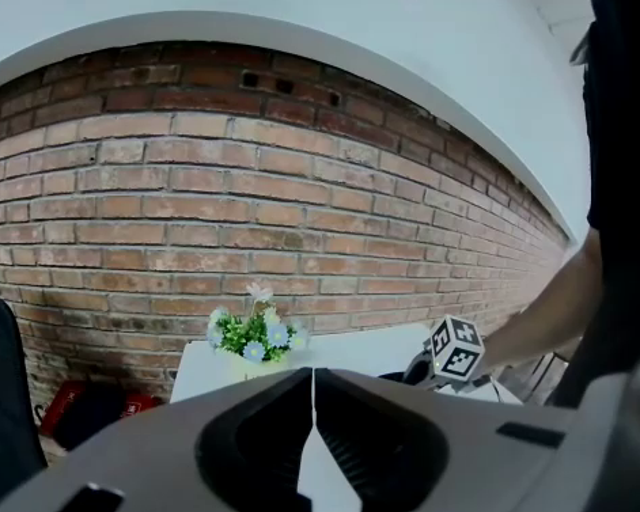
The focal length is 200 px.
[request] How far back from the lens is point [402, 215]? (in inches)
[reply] 23.2 inches
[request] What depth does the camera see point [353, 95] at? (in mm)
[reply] 448 millimeters
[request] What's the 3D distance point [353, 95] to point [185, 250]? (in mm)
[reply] 554 millimeters
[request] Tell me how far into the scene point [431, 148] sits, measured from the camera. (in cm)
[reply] 56.4 centimeters
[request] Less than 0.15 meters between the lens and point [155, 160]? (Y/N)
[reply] N
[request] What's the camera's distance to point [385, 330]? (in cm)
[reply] 67.8 centimeters
